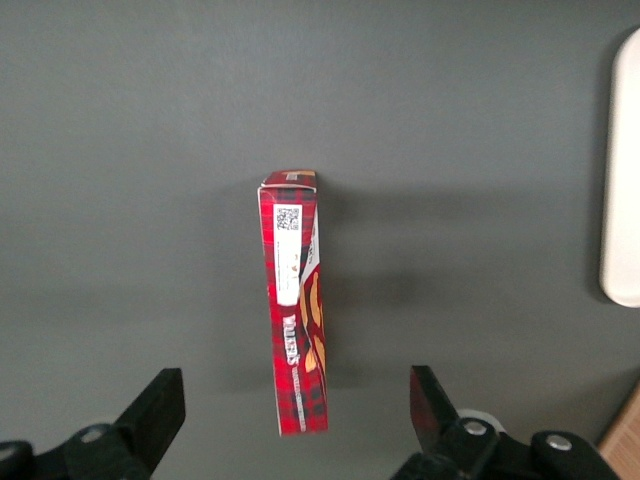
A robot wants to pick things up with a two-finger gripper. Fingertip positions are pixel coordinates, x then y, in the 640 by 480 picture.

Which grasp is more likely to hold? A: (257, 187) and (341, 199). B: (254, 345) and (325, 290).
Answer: B

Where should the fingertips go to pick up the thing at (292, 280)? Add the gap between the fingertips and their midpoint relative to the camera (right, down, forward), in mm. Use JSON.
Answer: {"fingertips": [[261, 312], [318, 310]], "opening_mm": 46, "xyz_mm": [-27, 54, 316]}

